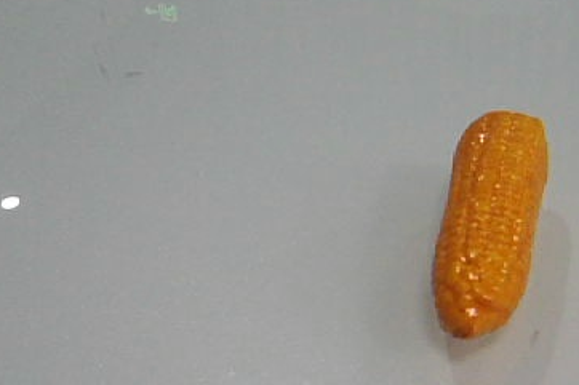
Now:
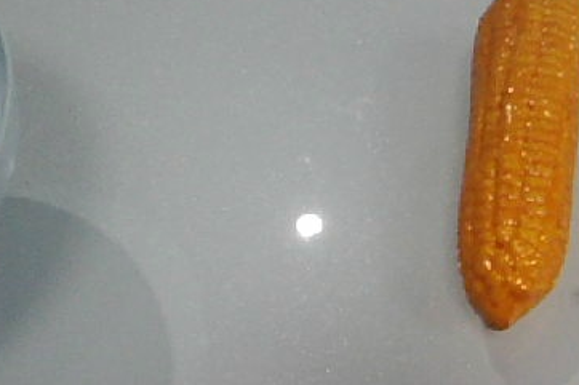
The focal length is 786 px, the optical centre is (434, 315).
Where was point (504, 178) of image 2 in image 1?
[475, 217]
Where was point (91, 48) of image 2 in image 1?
[134, 154]
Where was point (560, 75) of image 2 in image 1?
[524, 160]
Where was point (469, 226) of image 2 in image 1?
[443, 252]
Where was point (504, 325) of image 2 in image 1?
[469, 332]
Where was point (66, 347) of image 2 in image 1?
[58, 349]
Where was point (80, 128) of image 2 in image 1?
[111, 202]
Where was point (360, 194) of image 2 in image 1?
[348, 258]
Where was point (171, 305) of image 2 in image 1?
[164, 324]
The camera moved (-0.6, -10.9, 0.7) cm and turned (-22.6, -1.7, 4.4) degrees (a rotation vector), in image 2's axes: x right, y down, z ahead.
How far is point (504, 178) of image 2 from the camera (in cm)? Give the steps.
Match in image 1: (475, 217)
Lens distortion: small
Without the rotation = (475, 217) rotated by (22.6, 1.7, -4.4) degrees = (484, -138)
Parallax in y = -138 - 178 = -316 px
Pixels from centre = -138 - 315 = -453 px
Depth = (focal length × move down - pixels from centre × move ahead) / parallax = (786 × (-10.9) - (-453) × 0.7) / (-316) = (-8567.4 - (-317.1)) / (-316) = -8250.3 / (-316) = 26.1 cm
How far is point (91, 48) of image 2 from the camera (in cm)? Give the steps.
Match in image 1: (134, 154)
Lens distortion: small
Without the rotation = (134, 154) rotated by (22.6, 1.7, -4.4) degrees = (84, -184)
Parallax in y = -184 - 48 = -232 px
Pixels from centre = -184 - 315 = -499 px
Depth = (focal length × move down - pixels from centre × move ahead) / parallax = (786 × (-10.9) - (-499) × 0.7) / (-232) = (-8567.4 - (-349.3)) / (-232) = -8218.1 / (-232) = 35.4 cm
